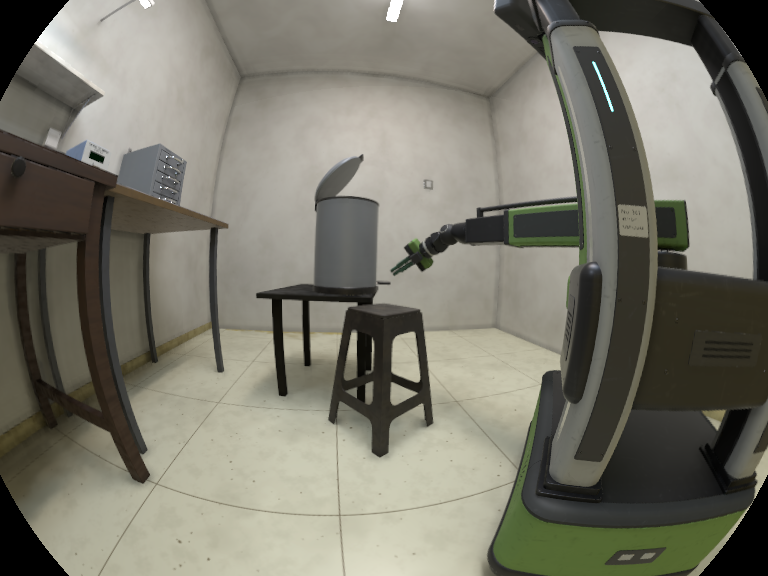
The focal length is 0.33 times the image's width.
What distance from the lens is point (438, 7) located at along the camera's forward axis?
1.02 meters

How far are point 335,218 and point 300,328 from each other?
1414 millimetres

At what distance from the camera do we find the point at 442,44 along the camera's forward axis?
1441mm

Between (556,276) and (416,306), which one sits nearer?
(556,276)

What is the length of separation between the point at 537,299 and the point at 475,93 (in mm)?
2225

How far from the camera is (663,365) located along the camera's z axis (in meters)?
0.15

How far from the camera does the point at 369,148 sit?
6.561ft

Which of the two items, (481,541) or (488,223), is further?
(488,223)

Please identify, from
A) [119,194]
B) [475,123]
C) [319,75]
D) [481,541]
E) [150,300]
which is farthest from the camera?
[475,123]

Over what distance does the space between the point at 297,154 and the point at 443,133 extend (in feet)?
4.45

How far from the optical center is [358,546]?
33.1 centimetres

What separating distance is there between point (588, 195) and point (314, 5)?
2.22 metres

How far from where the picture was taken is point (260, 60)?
1.52 m

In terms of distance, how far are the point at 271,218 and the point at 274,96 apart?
1243 mm

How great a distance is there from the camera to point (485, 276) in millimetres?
2276

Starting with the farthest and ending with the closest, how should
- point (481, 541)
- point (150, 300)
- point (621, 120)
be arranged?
point (150, 300), point (481, 541), point (621, 120)

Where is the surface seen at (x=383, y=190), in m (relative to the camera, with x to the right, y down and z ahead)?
(-0.004, -0.818, 2.054)

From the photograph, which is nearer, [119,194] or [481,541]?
[481,541]

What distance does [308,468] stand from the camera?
0.57 metres

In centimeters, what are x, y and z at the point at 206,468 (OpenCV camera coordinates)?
(-49.1, 50.0, 46.6)

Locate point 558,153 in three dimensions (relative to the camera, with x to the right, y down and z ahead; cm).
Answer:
(127.2, -98.1, 139.3)

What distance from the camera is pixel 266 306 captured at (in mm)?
1974

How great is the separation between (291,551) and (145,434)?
2.114ft
